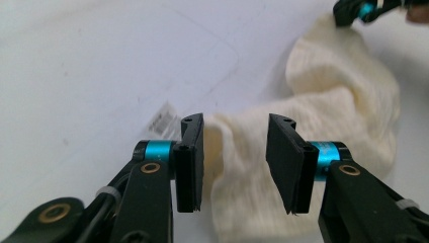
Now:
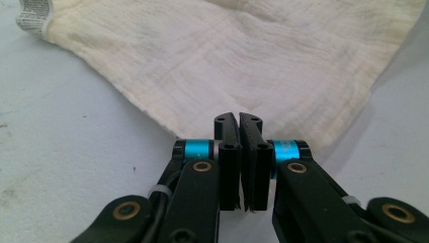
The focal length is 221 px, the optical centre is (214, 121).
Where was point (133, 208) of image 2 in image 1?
on the gripper
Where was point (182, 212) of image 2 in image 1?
on the gripper
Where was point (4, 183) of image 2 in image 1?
out of view
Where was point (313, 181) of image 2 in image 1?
on the gripper
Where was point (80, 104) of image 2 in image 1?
hidden
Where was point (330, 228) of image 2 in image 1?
on the gripper
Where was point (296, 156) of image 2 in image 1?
on the gripper
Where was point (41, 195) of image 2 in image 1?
out of view
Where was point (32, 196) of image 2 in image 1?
out of view
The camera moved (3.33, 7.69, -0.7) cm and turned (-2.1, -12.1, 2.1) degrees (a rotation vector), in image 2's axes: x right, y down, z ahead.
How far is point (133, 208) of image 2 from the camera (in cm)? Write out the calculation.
Same point in image 1: it moves with the camera, so can't triangulate
Estimated depth ≈ 5.5 cm
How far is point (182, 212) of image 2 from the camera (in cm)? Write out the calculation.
Same point in image 1: it moves with the camera, so can't triangulate
Estimated depth ≈ 5.0 cm
